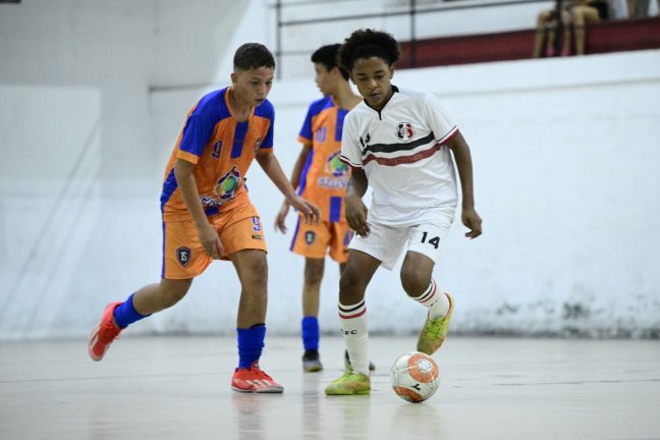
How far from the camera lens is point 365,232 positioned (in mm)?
11594

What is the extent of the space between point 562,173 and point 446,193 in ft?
35.4

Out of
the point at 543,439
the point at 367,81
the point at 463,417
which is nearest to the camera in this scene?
the point at 543,439

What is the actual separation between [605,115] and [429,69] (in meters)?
2.53

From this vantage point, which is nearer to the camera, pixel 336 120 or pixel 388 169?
pixel 388 169

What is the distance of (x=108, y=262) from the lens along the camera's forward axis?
85.0 ft

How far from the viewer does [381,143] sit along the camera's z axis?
38.3 ft

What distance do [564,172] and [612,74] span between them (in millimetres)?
1203

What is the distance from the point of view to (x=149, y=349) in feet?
67.5

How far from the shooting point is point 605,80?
21.9 meters

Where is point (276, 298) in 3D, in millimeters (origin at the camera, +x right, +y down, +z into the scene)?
(-621, 917, 25250)

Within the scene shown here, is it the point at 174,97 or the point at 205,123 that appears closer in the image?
the point at 205,123

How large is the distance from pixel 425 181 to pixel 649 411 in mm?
2864

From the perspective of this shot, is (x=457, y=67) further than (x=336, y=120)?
Yes

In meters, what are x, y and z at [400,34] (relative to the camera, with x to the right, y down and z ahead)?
(0.90, -2.37, 27.78)

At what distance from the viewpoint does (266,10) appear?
85.8 ft

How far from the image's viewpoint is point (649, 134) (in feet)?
70.6

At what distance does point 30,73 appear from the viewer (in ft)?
82.6

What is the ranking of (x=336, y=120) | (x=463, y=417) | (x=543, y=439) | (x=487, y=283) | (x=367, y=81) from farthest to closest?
(x=487, y=283), (x=336, y=120), (x=367, y=81), (x=463, y=417), (x=543, y=439)

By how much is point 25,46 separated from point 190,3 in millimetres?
2228

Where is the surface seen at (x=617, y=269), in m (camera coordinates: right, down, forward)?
(2.89, 0.50, 21.87)

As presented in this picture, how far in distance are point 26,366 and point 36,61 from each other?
921 cm

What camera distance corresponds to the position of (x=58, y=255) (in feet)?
83.2
